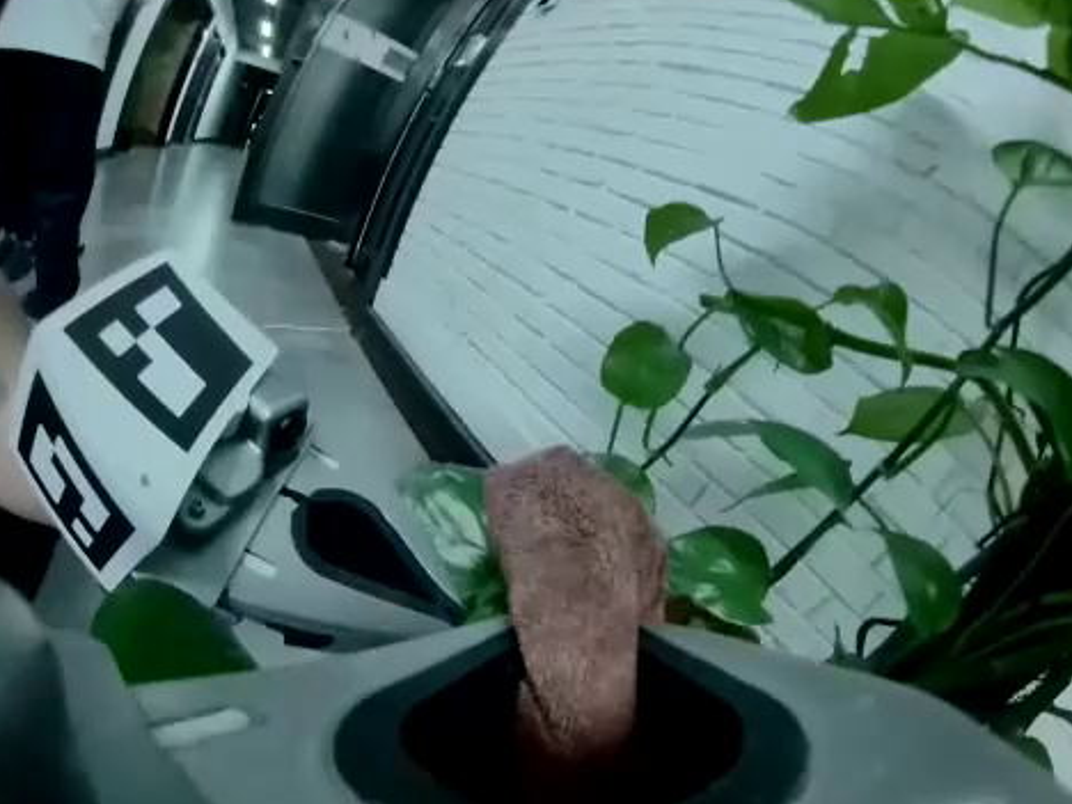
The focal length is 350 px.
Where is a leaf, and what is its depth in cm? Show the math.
Pixel: (647, 369)
Edges: (614, 338), (674, 398)
Apparent size = √((674 − 614)² + (398 − 338)²) = 85 px
Physical size ≈ 4.4 cm
Distance = focal length × physical size ÷ apparent size = 350 × 4.4 ÷ 85 = 18.1 cm
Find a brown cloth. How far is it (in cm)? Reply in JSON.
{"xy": [585, 557], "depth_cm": 8.8}
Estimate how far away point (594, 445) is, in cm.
64.5
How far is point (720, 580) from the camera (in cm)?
16.5
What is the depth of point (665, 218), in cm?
23.0
